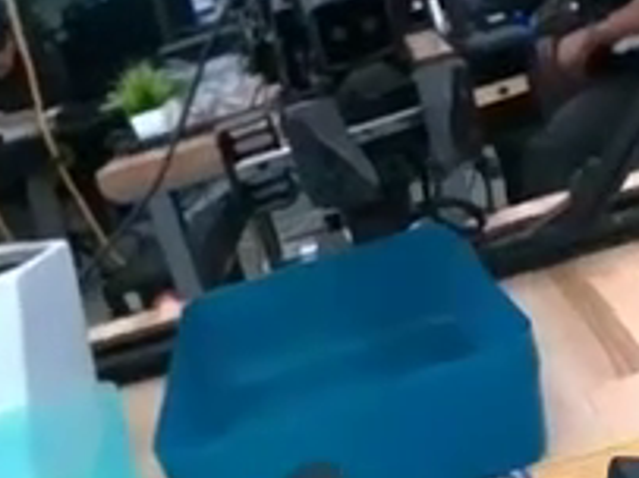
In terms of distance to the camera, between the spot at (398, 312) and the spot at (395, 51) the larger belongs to the spot at (398, 312).
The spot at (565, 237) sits 74.1 cm from the camera.
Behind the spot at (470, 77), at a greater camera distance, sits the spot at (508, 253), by 16.5 cm.
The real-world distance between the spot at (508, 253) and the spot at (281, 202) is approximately 21.7 cm.
